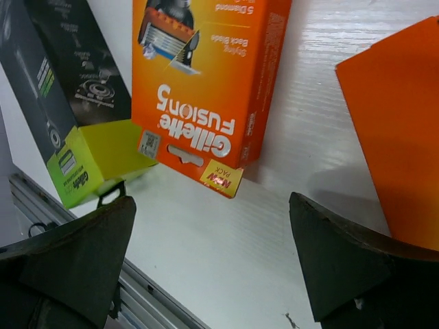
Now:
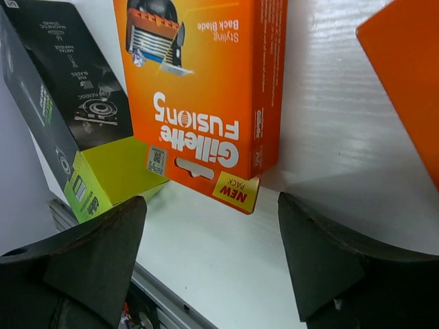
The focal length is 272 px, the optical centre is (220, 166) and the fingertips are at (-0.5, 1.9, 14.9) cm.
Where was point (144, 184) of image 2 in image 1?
[134, 165]
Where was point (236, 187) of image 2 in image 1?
[222, 174]
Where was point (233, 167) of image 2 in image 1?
[224, 157]
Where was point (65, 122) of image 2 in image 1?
[66, 98]
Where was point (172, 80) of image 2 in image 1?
[179, 77]
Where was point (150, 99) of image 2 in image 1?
[155, 89]
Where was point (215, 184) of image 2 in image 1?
[203, 170]
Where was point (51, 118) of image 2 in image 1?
[49, 92]
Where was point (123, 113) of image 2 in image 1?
[119, 97]
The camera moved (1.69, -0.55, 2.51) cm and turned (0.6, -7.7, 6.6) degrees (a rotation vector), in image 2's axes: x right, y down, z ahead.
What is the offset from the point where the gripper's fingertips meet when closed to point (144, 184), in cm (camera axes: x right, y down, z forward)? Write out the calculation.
Same point in image 1: (134, 165)
Lens distortion: small
Without the rotation = (134, 165) rotated by (-0.6, 7.7, -6.6) degrees = (173, 175)
Disparity in x = 173 - 144 = 29 px
Pixels from centre = 173 - 220 = -47 px
Depth = (focal length · move right - pixels from centre · move ahead) / disparity = (272 · 1.69 - (-47) · 2.51) / 29 = (459.68 - (-117.97)) / 29 = 577.65 / 29 = 19.9 cm
Right of the camera = (x - centre x) · depth / focal length = (144 - 220) · 19.9 / 272 = -5.6 cm
Down from the camera = (y - centre y) · depth / focal length = (184 - 166) · 19.9 / 272 = 1.3 cm
From the fingertips = (right, down, depth) - fingertips = (-5.6, 1.3, 19.9) - (-0.5, 1.9, 14.9) = (-5.1, -0.6, 5.0) cm
Is that point where the fingertips would close? no
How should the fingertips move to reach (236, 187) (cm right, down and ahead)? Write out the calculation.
Same point in image 1: (222, 174)
Lens distortion: small
Without the rotation = (222, 174) rotated by (-0.6, 7.7, -6.6) degrees = (260, 175)
Disparity in x = 260 - 236 = 24 px
Pixels from centre = 260 - 220 = 40 px
Depth = (focal length · move right - pixels from centre · move ahead) / disparity = (272 · 1.69 - 40 · 2.51) / 24 = (459.68 - 100.4) / 24 = 359.28 / 24 = 15.0 cm
Right of the camera = (x - centre x) · depth / focal length = (236 - 220) · 15.0 / 272 = 0.9 cm
Down from the camera = (y - centre y) · depth / focal length = (187 - 166) · 15.0 / 272 = 1.2 cm
From the fingertips = (right, down, depth) - fingertips = (0.9, 1.2, 15.0) - (-0.5, 1.9, 14.9) = (1.4, -0.7, 0.1) cm
Is that point where the fingertips would close? maybe
